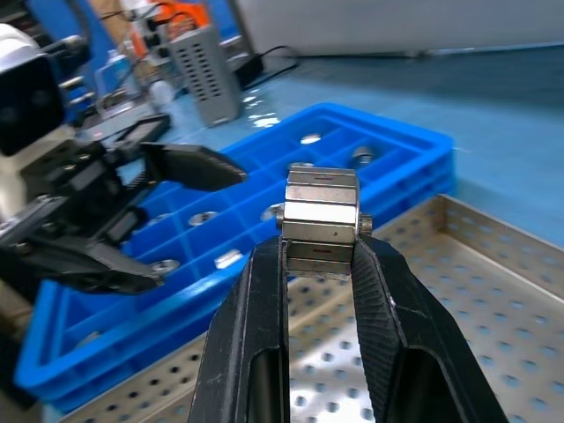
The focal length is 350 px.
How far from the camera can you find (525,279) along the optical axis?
8.89 inches

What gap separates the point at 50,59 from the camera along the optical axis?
17.3 cm

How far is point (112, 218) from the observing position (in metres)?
0.195

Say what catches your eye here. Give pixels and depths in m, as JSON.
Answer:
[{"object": "single roller", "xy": [323, 221], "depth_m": 0.097}]

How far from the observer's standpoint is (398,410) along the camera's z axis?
6.5 cm

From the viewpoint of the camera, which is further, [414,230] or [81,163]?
[414,230]

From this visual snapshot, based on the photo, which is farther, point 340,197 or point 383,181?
point 383,181

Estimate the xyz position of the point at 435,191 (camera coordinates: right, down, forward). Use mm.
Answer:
(127, -17, 282)

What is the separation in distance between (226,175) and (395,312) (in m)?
0.141

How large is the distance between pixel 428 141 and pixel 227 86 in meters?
0.509

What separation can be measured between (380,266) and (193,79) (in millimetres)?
706

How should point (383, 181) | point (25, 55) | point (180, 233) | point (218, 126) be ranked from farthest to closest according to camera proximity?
point (218, 126) → point (180, 233) → point (383, 181) → point (25, 55)

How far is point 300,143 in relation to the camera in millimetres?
427

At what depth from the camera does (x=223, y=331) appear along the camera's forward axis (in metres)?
0.066

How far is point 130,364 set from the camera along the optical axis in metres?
0.232

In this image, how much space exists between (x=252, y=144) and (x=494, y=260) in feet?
0.915

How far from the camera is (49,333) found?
25.5 centimetres

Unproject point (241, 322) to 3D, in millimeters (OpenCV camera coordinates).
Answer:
(-7, 21, 65)
